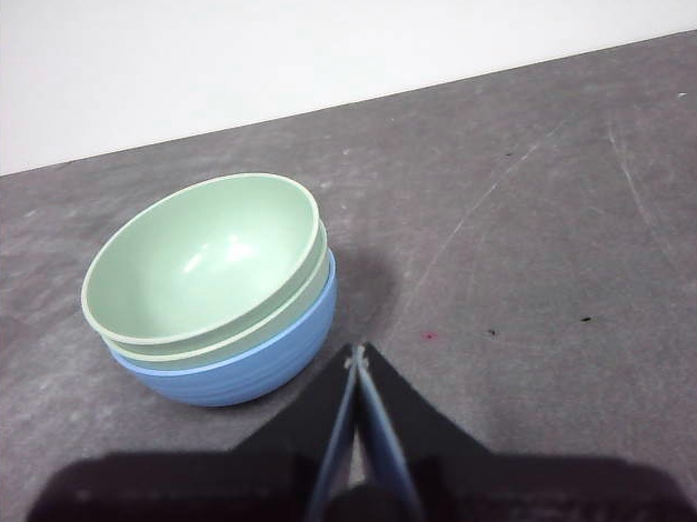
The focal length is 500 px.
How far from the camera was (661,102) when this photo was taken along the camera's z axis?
0.489 meters

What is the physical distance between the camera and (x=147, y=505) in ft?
0.174

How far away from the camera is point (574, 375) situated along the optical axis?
0.255 m

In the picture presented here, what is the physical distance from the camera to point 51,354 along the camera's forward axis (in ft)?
1.236

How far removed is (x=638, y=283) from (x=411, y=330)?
13.7cm

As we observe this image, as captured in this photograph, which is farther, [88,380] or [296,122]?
[296,122]

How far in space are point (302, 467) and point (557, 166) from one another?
1.406 feet

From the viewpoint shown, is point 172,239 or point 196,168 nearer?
point 172,239

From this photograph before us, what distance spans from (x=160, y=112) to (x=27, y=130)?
213mm

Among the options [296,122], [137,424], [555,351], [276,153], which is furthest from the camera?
[296,122]

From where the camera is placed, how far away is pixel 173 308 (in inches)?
13.79

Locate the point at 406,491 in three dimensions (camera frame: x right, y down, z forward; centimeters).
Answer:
(0.9, 3.5, 7.6)

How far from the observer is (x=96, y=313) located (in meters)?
0.267

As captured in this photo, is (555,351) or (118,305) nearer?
(555,351)

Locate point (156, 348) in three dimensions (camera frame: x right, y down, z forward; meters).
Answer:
(-0.093, 0.042, 0.245)

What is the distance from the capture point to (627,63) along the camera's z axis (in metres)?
0.597

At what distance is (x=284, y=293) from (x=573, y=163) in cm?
30.5

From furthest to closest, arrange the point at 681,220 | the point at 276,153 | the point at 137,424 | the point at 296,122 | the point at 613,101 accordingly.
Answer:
the point at 296,122, the point at 276,153, the point at 613,101, the point at 681,220, the point at 137,424

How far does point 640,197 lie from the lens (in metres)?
0.368

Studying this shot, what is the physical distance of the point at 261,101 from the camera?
28.48 inches

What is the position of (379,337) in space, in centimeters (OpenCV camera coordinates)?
(1.9, 4.7, 31.0)

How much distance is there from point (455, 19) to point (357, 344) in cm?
51.2

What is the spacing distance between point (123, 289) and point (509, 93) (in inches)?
19.48
